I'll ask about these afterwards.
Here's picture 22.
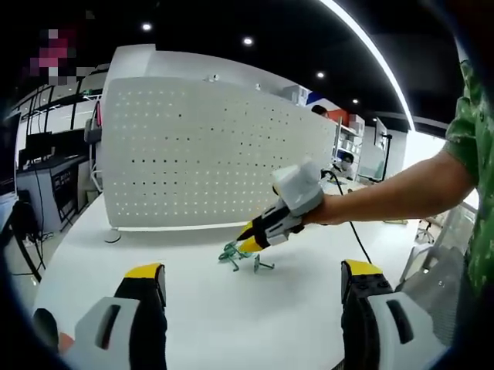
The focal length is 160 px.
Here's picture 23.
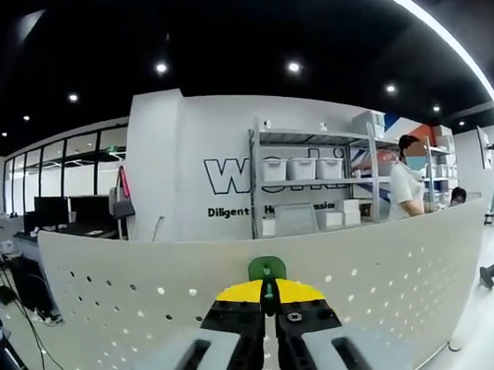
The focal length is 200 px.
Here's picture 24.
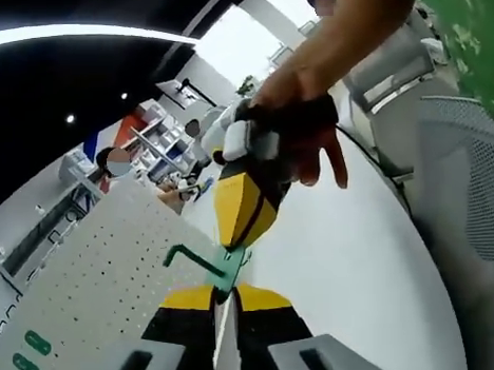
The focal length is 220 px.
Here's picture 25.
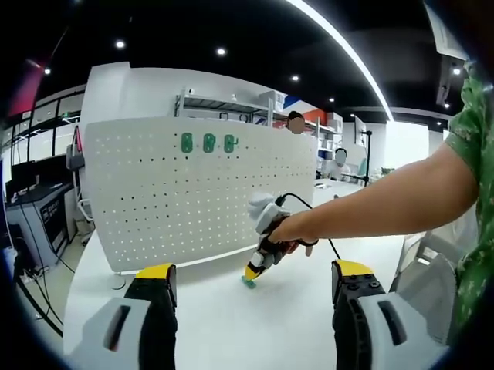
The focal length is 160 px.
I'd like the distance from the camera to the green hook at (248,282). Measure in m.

0.340 metres

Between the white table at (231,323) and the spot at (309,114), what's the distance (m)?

4.819 metres

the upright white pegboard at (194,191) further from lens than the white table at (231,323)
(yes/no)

Yes

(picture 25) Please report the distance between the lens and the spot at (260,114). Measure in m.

3.083 metres

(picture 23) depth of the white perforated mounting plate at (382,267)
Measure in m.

0.137 metres

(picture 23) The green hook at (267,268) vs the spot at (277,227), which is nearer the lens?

The green hook at (267,268)

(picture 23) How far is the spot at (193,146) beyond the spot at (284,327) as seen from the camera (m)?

2.489 metres

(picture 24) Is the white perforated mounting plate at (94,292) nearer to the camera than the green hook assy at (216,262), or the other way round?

The green hook assy

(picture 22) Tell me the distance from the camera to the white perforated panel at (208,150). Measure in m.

0.363 metres

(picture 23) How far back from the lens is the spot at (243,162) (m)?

2.593 metres

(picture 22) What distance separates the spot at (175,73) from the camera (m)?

1.994 metres

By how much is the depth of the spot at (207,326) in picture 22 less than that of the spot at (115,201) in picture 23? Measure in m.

1.831 metres

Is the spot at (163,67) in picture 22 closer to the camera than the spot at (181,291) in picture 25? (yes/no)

No

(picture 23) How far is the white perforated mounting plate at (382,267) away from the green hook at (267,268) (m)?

0.115 metres

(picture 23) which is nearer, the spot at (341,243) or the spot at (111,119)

The spot at (341,243)

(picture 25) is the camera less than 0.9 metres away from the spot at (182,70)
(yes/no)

No

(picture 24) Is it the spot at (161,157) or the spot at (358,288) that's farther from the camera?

The spot at (161,157)

